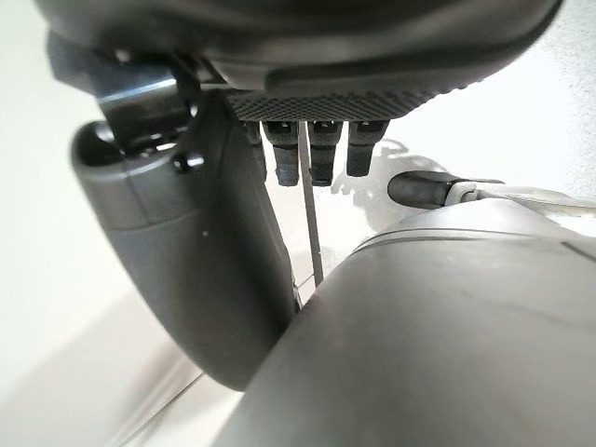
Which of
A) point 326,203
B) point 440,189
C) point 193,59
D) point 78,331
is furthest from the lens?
point 326,203

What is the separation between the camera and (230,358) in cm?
7.4

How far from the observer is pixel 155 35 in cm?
4.5

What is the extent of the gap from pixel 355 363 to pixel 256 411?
23 mm

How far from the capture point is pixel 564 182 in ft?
1.757

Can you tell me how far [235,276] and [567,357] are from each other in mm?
72

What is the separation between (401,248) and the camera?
11.8cm

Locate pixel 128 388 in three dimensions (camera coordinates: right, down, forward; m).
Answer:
(-0.143, 0.135, 0.243)

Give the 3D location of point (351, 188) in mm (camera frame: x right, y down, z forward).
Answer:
(137, -104, 669)

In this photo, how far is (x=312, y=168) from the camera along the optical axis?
17.8 cm

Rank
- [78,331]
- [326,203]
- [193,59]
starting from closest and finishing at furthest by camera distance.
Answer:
[193,59]
[78,331]
[326,203]

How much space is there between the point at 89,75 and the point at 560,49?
771 millimetres

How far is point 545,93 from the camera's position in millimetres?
526

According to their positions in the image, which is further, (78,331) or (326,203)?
(326,203)

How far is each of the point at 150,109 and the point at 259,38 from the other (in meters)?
0.023

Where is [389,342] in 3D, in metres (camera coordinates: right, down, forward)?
(0.022, 0.025, 0.065)

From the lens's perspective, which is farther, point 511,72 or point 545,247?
point 511,72

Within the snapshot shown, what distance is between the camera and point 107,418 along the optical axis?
0.225 m

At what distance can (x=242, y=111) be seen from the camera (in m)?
0.082

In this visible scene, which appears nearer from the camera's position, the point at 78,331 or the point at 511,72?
the point at 78,331

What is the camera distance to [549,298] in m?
0.076

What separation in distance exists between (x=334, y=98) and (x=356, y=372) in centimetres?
6.6
